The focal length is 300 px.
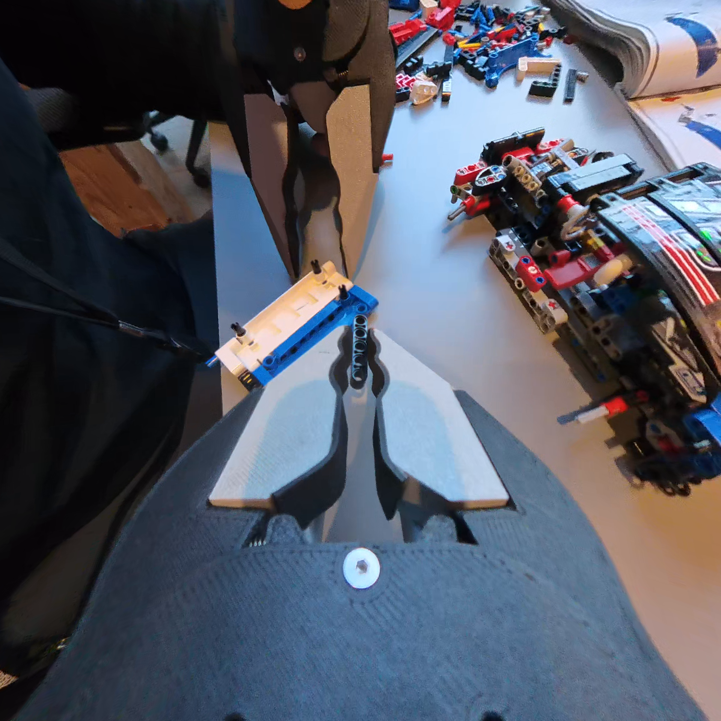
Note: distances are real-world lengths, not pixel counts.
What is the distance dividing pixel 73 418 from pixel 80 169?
2.941 ft

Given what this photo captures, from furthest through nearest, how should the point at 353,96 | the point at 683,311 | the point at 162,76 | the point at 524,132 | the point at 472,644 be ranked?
the point at 162,76, the point at 524,132, the point at 353,96, the point at 683,311, the point at 472,644

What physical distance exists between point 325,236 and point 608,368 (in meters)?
0.204

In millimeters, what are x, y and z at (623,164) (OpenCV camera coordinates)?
(150, -112, 172)

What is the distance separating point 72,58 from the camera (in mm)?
257

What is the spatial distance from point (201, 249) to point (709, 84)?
0.511 meters

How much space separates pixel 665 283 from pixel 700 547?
0.416 feet

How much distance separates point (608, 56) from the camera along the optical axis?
301mm

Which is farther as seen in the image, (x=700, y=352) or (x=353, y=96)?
(x=353, y=96)

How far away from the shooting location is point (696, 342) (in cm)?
12.4

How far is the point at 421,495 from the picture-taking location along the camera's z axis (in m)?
0.067

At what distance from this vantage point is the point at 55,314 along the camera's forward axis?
0.190 meters

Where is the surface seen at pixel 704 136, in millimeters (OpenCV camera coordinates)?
(273, -178, 240)

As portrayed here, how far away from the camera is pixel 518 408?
0.571ft

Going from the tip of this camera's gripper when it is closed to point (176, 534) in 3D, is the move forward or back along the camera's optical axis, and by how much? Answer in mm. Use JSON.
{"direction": "back", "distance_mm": 95}

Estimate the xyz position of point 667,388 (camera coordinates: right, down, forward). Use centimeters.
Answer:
(13.2, 1.2, 13.0)

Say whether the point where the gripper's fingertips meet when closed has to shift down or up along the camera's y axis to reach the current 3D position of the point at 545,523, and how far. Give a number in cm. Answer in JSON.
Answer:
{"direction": "down", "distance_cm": 4.6}

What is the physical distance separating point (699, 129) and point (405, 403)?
0.361m

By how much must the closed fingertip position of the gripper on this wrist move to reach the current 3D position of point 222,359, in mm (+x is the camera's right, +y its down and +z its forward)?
(-86, 14, 36)

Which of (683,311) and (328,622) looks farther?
(683,311)

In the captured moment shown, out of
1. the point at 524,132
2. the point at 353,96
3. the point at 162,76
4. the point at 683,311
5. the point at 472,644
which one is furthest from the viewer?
the point at 162,76

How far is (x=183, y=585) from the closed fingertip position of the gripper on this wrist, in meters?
0.119

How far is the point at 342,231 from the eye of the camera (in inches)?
7.36

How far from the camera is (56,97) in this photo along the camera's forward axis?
0.957 ft

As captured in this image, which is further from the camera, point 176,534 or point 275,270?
point 275,270

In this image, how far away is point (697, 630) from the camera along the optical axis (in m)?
0.132

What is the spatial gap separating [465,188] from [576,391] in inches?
6.14
